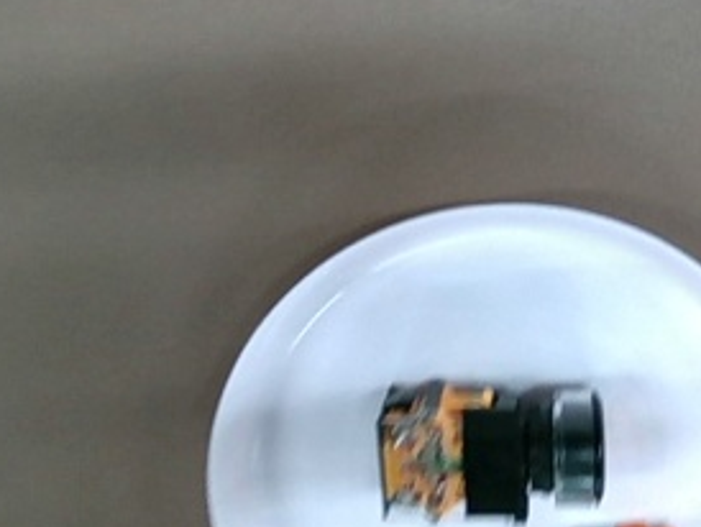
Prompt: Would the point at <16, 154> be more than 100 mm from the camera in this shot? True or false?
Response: True

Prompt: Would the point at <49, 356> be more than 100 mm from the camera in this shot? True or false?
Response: True

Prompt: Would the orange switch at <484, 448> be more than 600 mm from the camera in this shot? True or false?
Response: False

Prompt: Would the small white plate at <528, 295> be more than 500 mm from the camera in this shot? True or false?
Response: False

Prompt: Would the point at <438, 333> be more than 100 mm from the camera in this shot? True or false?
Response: True

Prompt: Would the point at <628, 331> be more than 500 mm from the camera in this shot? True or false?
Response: False

